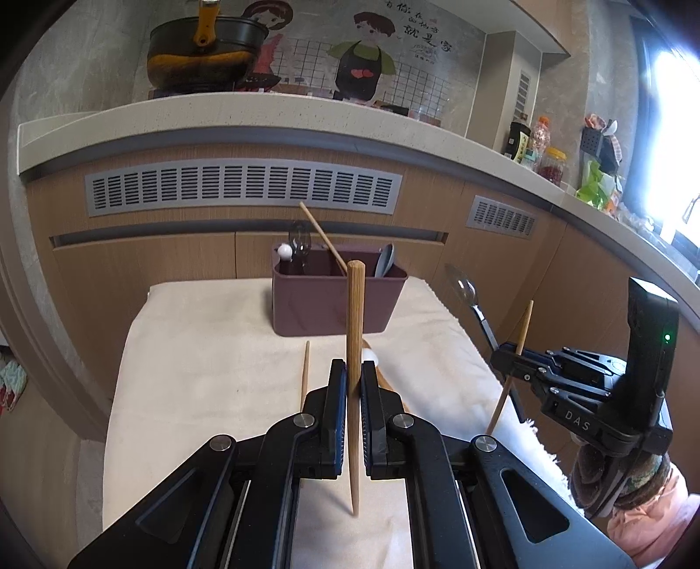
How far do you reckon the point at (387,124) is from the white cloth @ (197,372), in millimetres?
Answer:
457 millimeters
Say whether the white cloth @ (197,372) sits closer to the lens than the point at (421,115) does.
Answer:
Yes
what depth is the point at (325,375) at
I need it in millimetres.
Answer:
336 millimeters
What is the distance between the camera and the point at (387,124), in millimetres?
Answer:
368 millimeters
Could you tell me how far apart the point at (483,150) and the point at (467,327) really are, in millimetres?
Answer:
553 millimeters
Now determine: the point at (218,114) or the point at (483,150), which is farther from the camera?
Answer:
The point at (483,150)
